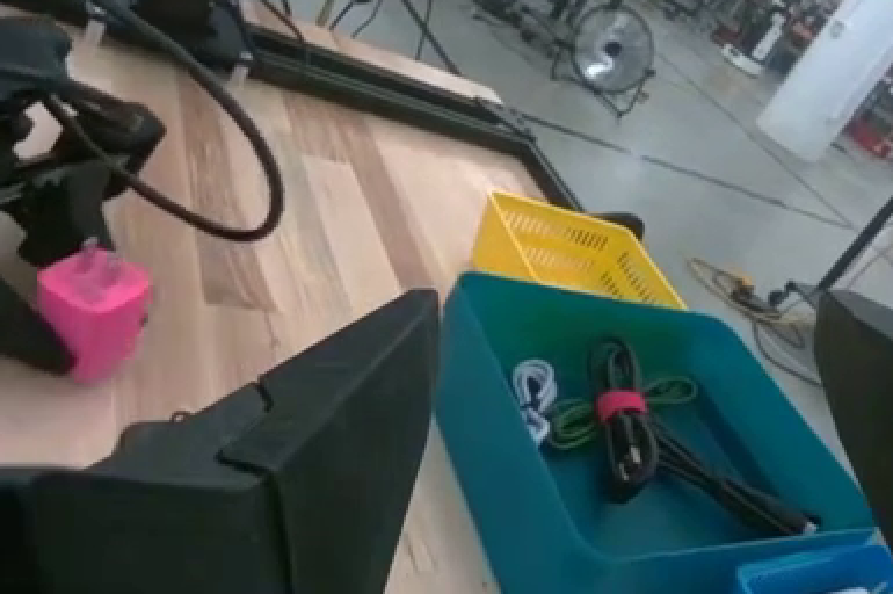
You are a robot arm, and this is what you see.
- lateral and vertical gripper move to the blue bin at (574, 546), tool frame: left by 0.2 in and down by 7.8 in
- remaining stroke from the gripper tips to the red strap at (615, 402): 11.7 in
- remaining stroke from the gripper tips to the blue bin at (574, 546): 5.9 in
